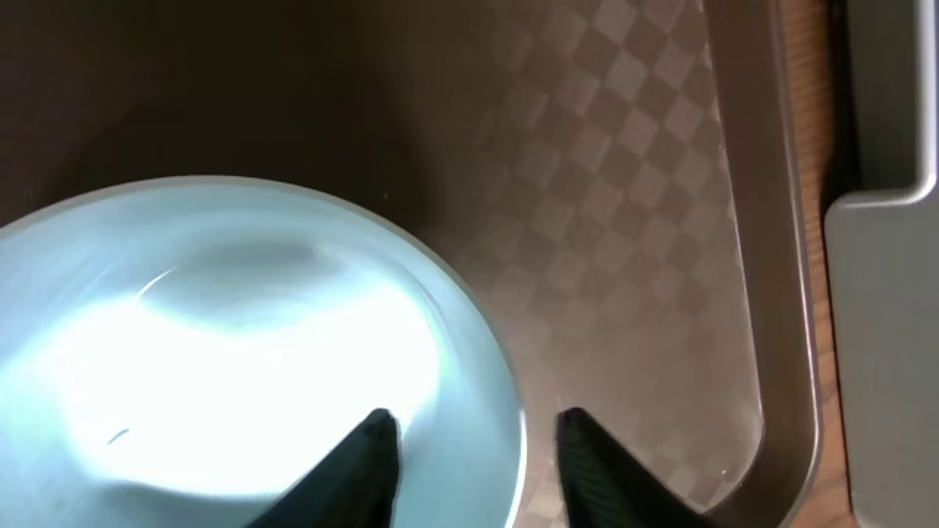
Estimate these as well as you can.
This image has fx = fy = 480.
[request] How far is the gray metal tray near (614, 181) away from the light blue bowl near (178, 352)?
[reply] approx. 133 mm
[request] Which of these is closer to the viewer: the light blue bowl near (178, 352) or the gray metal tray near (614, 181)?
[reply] the light blue bowl
